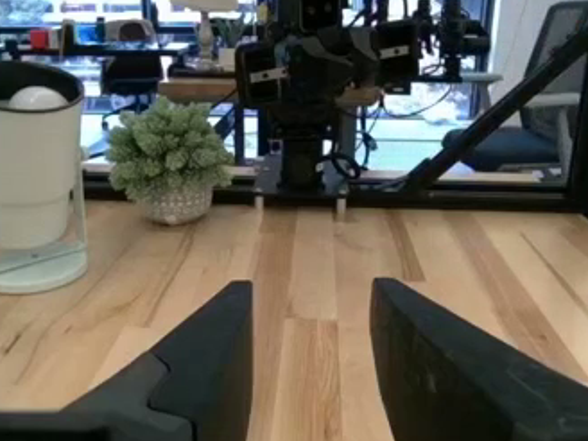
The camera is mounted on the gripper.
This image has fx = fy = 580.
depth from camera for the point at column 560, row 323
0.506 meters
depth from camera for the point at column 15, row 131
0.444 meters
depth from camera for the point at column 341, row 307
0.522 meters
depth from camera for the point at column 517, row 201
0.786 meters
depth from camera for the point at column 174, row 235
0.676 meters
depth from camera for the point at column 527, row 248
0.664 meters
